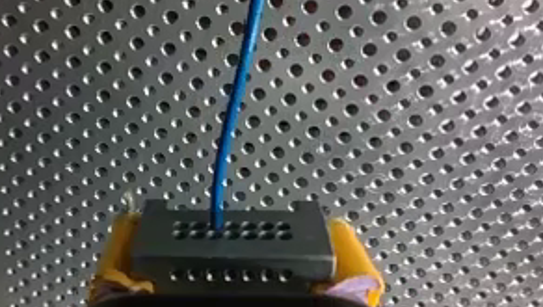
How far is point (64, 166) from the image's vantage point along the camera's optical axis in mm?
389

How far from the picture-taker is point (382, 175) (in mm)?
384

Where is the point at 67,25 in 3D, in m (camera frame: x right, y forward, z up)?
(-0.125, 0.337, 0.079)

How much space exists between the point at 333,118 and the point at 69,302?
26.9cm

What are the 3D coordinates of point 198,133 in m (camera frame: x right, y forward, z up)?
(-0.049, 0.372, 0.014)

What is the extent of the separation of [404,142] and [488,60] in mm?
70

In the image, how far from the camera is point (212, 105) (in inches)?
14.22

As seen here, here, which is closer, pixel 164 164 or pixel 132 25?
pixel 132 25

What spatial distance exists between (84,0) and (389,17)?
0.592 feet

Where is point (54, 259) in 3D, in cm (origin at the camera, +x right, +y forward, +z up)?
(-17.2, 43.3, -8.4)

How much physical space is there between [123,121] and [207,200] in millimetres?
82

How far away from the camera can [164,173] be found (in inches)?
15.31

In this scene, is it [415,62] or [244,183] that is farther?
[244,183]

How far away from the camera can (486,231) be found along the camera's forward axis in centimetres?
40.4

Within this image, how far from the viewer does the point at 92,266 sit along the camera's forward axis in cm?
43.5

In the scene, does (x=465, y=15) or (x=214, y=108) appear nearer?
(x=465, y=15)

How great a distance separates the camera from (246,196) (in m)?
0.398

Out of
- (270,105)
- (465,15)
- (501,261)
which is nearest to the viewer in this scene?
(465,15)

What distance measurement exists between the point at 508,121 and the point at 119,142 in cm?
25.1

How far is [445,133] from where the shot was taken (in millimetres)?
367

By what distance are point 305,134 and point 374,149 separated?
0.046 meters

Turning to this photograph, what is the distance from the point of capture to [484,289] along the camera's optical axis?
43.0cm

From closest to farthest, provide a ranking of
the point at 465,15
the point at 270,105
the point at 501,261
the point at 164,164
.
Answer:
the point at 465,15, the point at 270,105, the point at 164,164, the point at 501,261
